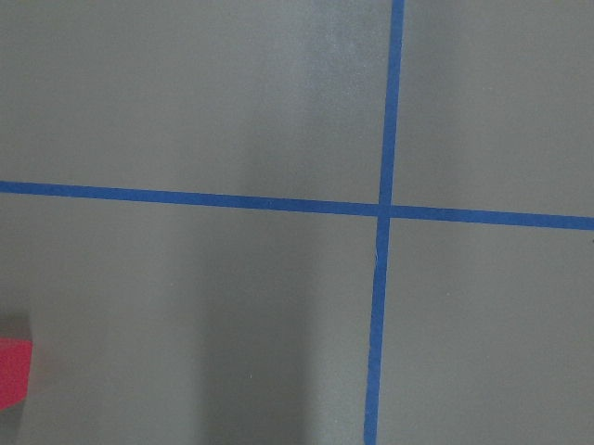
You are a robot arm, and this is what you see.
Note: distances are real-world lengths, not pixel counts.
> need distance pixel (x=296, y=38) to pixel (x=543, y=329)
0.308 meters
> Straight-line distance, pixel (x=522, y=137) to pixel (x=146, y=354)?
0.354 meters
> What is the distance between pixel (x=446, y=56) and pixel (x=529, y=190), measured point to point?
0.127 meters
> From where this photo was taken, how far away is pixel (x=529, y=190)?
0.340 meters
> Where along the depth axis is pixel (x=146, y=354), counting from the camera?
0.356 meters
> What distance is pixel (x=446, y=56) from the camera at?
0.350 meters
